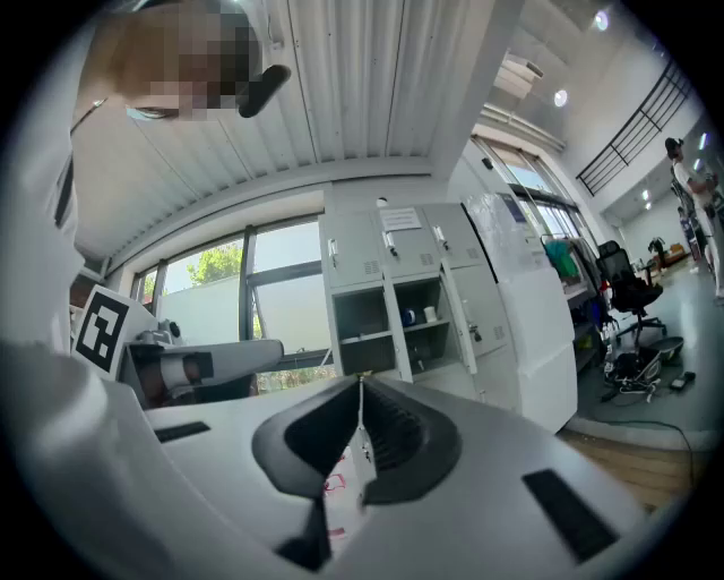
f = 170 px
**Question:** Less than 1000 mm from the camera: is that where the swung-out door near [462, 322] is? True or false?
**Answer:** True

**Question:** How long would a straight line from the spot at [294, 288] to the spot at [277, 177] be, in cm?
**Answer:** It comes to 114.9 cm.

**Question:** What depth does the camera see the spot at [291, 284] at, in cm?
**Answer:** Estimated at 157.2 cm.

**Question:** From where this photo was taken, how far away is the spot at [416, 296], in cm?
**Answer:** Looks like 96.9 cm.

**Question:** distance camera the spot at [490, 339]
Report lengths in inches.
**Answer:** Maybe 27.8 in.

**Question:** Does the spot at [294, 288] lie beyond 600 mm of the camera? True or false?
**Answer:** True

